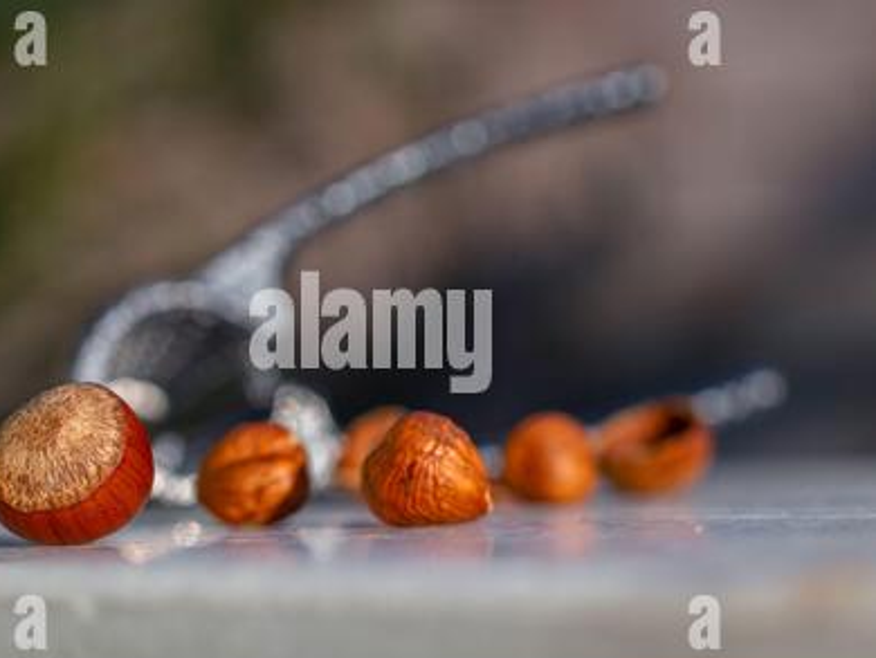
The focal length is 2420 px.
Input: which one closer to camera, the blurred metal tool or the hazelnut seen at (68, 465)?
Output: The hazelnut
